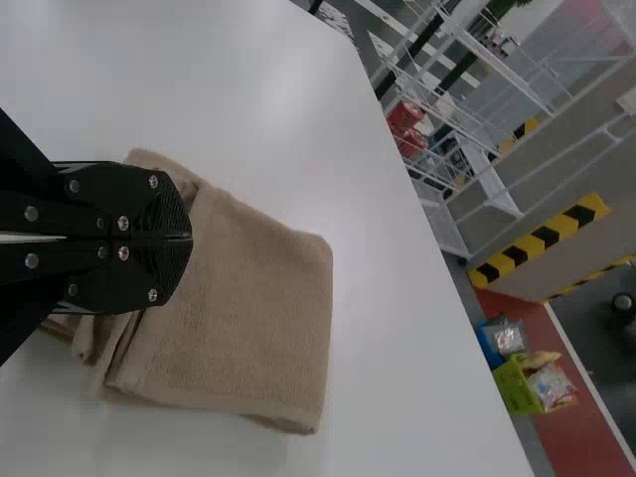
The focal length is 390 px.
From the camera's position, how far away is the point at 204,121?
0.472 meters

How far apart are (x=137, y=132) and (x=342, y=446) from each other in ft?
1.172

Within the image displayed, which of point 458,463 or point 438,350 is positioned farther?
point 438,350

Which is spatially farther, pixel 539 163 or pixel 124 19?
pixel 539 163

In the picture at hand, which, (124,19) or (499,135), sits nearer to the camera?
(124,19)

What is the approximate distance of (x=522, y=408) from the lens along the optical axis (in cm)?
171.8

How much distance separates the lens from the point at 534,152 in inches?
86.87

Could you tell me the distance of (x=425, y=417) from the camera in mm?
385

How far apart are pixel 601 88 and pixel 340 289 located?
224.5cm

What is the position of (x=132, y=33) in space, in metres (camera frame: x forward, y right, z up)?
(0.493, -0.241, 0.259)

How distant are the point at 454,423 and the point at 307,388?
198 millimetres

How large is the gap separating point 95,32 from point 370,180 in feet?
1.331

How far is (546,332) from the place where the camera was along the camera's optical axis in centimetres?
256.2

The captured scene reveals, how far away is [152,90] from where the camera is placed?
45.2cm

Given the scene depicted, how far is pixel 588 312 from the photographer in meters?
3.244

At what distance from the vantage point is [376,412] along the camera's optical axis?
1.168 ft

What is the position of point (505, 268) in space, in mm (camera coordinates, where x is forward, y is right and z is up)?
(2236, 1047, -187)
